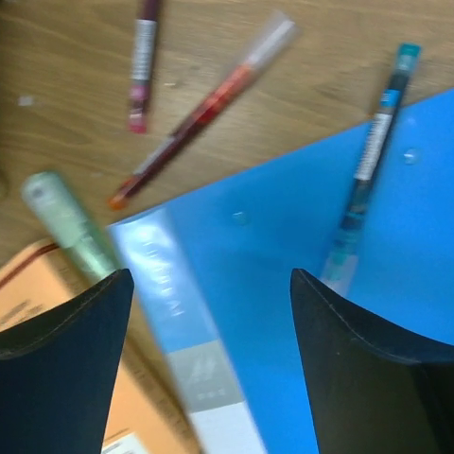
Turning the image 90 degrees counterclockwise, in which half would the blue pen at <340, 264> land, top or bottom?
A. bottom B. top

B. top

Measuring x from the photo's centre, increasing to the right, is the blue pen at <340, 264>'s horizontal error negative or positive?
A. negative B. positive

B. positive

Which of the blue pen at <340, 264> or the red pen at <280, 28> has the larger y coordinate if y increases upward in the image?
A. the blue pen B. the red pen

B. the red pen

